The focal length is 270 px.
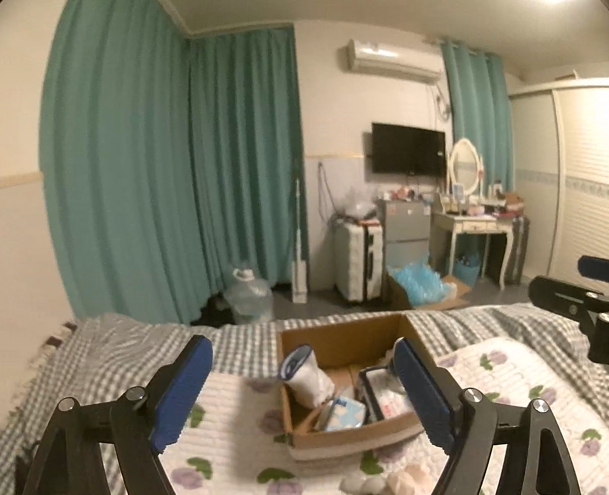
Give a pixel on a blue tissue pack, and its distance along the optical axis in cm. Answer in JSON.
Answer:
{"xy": [344, 413], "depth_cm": 30.2}

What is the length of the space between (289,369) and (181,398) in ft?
0.810

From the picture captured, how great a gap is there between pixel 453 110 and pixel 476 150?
39.9cm

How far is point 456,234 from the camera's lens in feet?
5.657

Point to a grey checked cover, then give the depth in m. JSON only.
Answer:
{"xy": [130, 350], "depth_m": 0.417}

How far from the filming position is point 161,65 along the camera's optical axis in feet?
3.817

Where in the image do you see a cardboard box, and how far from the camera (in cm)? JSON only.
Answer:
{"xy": [349, 436], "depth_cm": 22.3}

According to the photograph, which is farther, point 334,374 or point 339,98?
point 339,98

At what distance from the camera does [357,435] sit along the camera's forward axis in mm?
224

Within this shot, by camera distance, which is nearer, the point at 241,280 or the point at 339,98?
the point at 241,280

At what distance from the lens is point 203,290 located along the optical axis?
1814 mm

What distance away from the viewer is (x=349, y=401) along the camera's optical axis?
31.3cm

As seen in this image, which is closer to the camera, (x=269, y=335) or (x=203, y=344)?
(x=203, y=344)

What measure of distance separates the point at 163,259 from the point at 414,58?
229.4 cm

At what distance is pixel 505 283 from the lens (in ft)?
6.191

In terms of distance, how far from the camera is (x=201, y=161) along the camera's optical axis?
178.2 cm

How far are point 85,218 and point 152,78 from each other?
940 millimetres

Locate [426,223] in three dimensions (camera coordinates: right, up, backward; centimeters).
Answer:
(86.2, 18.0, -174.7)

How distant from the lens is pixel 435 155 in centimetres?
189.0

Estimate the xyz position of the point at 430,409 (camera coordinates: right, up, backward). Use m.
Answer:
(0.043, -0.054, -0.070)
